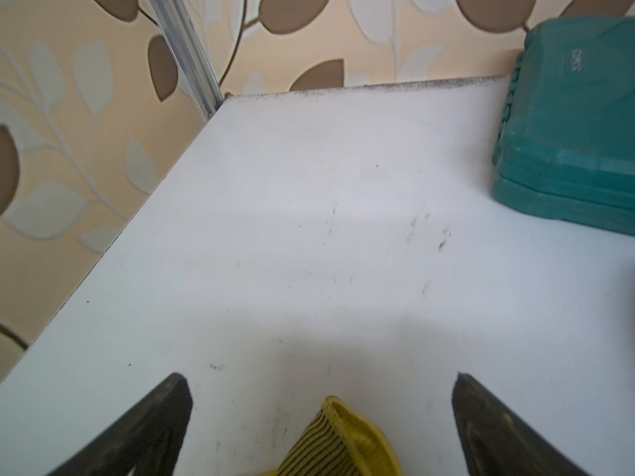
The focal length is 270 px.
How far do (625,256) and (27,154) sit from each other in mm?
499

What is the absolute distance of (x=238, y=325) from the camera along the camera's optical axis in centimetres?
19.4

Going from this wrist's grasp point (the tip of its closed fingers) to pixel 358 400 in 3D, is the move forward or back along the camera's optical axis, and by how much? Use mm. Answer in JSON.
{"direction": "forward", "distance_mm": 57}

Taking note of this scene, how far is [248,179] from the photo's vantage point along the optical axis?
0.299 metres

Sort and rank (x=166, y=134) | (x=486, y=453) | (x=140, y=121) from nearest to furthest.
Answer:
(x=486, y=453) → (x=140, y=121) → (x=166, y=134)

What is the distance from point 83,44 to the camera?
0.958 ft

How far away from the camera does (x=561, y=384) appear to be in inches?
5.52

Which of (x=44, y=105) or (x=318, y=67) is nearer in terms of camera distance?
(x=44, y=105)

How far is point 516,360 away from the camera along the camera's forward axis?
15.0 cm

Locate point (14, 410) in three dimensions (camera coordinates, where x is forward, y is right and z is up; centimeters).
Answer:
(18.5, -20.9, -11.1)

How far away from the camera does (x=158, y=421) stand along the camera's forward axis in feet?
0.258

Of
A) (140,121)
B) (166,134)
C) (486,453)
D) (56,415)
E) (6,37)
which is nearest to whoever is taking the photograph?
(486,453)

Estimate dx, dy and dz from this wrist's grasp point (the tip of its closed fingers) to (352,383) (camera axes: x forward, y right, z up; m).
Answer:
(0.063, 0.020, -0.031)

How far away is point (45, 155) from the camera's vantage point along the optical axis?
0.883 ft

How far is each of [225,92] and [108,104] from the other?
7.50 inches

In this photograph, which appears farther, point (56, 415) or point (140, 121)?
point (140, 121)

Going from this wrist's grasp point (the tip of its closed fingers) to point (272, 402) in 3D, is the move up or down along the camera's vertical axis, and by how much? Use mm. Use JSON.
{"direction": "down", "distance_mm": 42}

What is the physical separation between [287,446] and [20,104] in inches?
14.16

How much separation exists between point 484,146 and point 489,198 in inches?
2.74

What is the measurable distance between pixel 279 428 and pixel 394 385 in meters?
0.070

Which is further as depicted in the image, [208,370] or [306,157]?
[306,157]

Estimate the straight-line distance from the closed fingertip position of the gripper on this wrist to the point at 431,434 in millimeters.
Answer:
85

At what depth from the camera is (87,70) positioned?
299mm

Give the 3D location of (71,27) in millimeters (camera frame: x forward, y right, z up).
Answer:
(282, -259, 208)

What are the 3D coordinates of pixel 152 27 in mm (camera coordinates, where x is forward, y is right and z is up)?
(369, -228, 273)

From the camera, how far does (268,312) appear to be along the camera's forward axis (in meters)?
0.196
